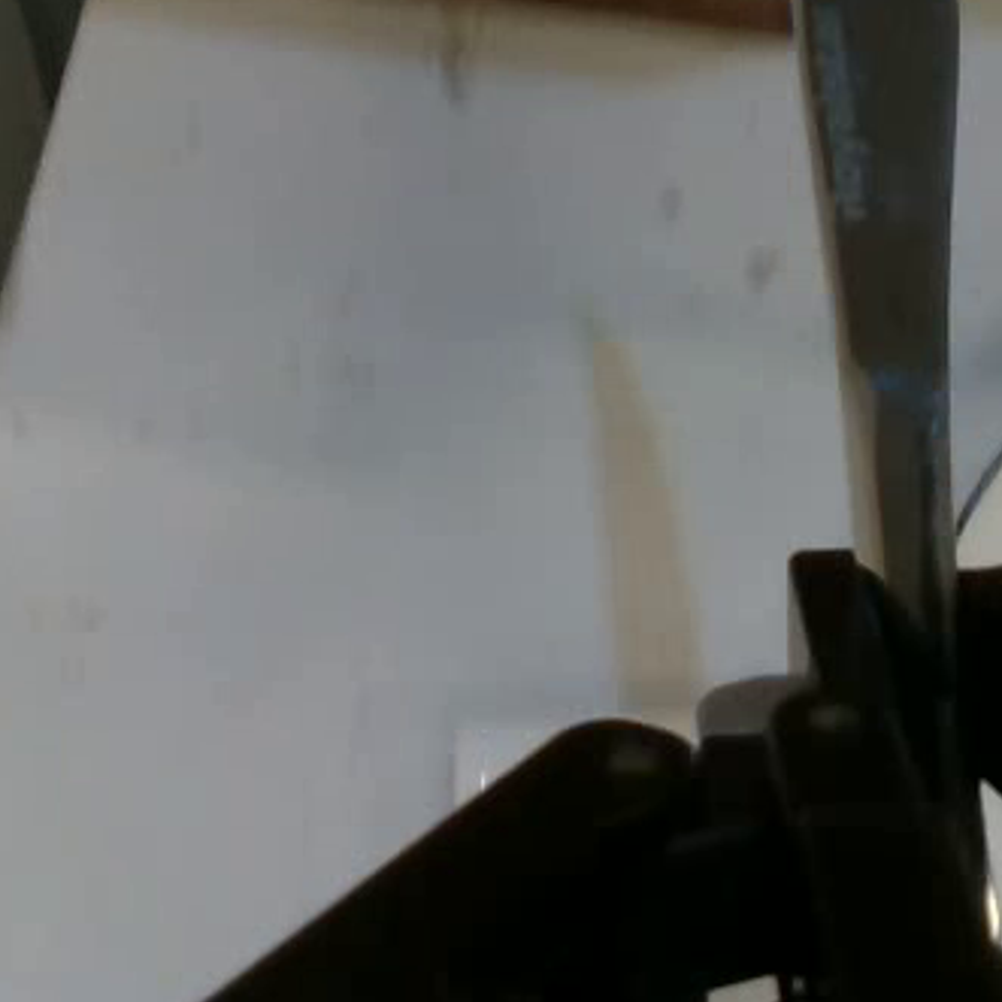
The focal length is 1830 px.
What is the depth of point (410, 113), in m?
0.440
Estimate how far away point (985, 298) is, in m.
0.394
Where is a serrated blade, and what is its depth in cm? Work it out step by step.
Location: (852, 62)
Edge pixels: (818, 136), (951, 126)
Apparent size = √((951 - 818)² + (136 - 126)²) = 133 px
Physical size ≈ 1.1 cm
Distance from the camera = focal length · physical size / apparent size = 1830 · 1.1 / 133 = 15.1 cm
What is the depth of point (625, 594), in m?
0.385
